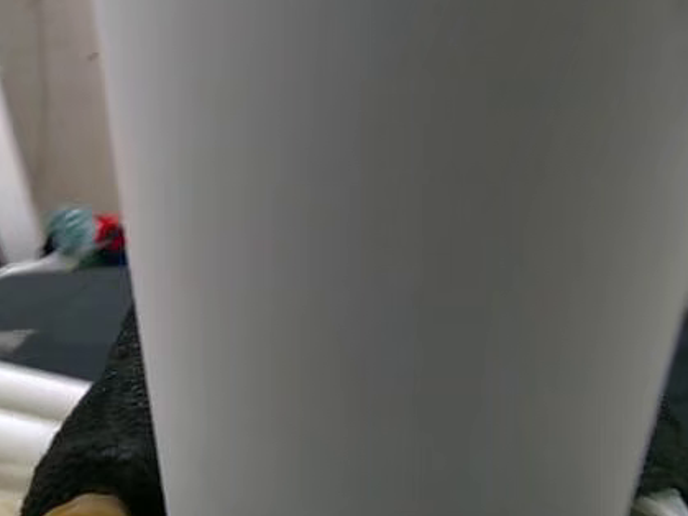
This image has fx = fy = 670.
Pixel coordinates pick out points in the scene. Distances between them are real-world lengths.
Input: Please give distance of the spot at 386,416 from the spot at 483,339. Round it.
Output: 0.01 m.
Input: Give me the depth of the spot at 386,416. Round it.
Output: 0.05 m.
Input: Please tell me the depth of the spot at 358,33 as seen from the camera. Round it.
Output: 0.04 m.
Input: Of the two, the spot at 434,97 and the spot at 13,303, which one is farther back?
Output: The spot at 13,303.
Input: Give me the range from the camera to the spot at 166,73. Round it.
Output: 0.05 m.
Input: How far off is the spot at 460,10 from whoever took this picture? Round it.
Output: 0.04 m.
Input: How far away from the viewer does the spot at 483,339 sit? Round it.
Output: 0.05 m.
